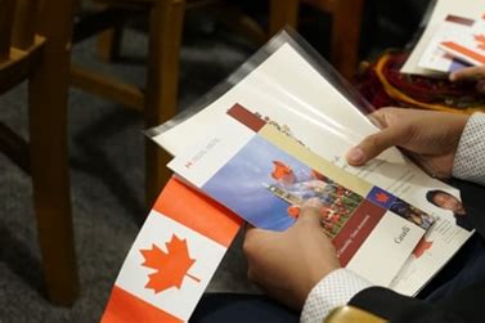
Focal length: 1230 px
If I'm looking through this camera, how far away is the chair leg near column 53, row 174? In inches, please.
It's roughly 69.5 inches from the lens.
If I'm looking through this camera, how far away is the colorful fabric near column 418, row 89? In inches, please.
It's roughly 63.5 inches from the lens.
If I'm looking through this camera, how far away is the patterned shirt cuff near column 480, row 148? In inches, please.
It's roughly 55.1 inches from the lens.
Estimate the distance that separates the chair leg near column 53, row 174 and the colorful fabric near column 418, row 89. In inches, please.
About 21.5 inches apart.
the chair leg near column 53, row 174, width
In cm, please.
About 5.2 centimeters, judging by the image.
